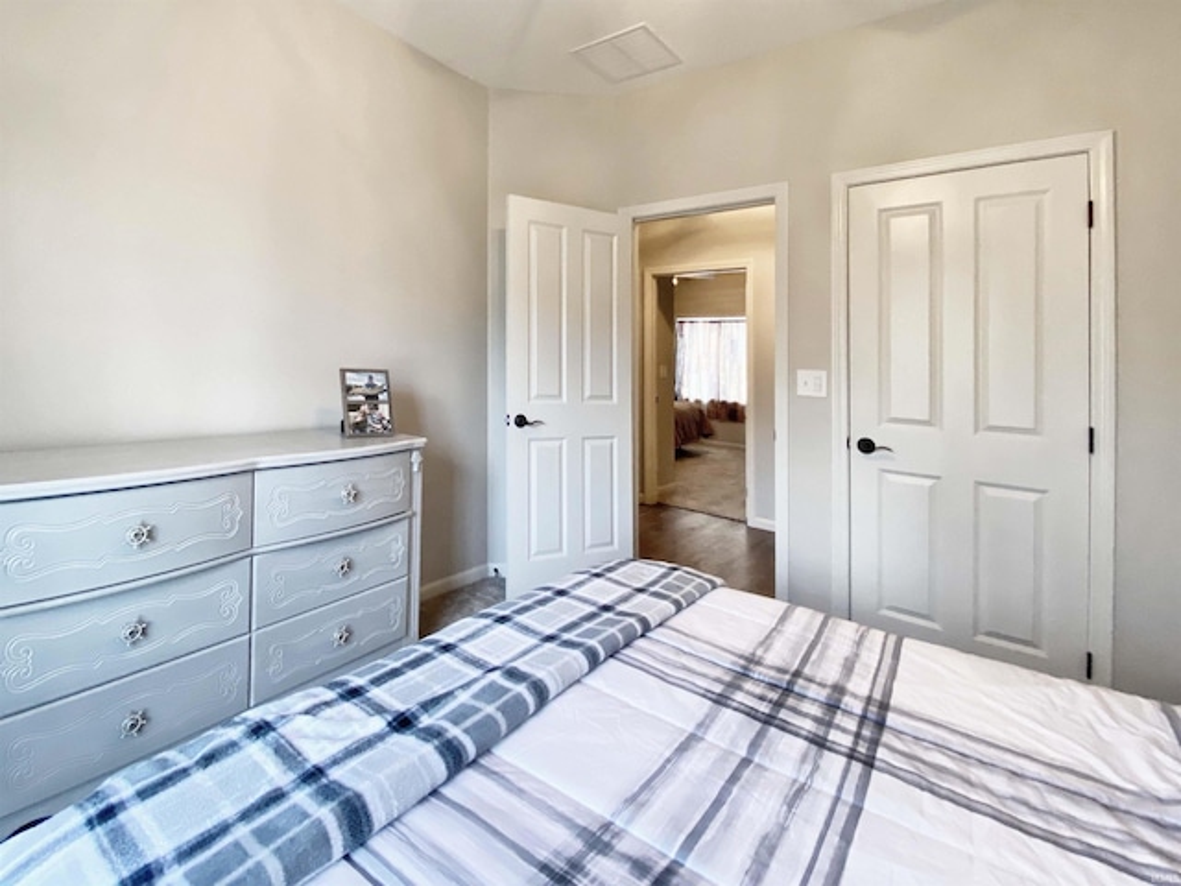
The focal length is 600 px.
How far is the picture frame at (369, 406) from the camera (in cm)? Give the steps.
Edges: (366, 369), (366, 436)
True span ≈ 27.2 cm
Apparent span = 436 - 369 = 67 px
Depth = focal length * true span / apparent span = 600 * 27.2 / 67 = 243.6 cm
